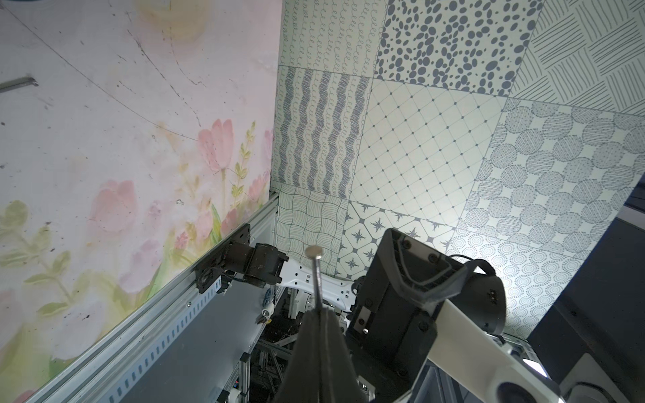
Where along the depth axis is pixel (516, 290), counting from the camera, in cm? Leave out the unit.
72.1
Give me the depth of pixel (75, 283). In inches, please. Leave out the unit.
10.4
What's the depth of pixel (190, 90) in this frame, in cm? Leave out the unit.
35.9
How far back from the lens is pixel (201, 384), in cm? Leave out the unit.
58.4
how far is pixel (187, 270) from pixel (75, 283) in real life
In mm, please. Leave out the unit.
190
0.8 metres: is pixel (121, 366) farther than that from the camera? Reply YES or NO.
NO.
